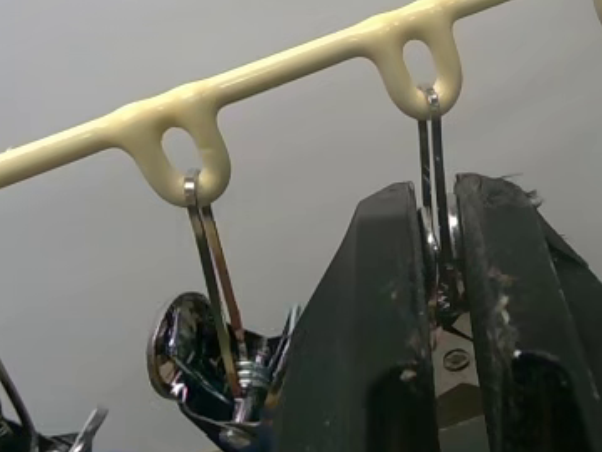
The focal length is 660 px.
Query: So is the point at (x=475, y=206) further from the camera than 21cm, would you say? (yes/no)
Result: No.
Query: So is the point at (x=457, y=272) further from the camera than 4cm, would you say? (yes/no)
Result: Yes.
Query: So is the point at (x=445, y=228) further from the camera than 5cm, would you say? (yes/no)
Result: Yes.
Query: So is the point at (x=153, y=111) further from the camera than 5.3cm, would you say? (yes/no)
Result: Yes.
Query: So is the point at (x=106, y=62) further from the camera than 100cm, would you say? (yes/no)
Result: No.
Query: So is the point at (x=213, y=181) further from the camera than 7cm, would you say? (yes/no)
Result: Yes.
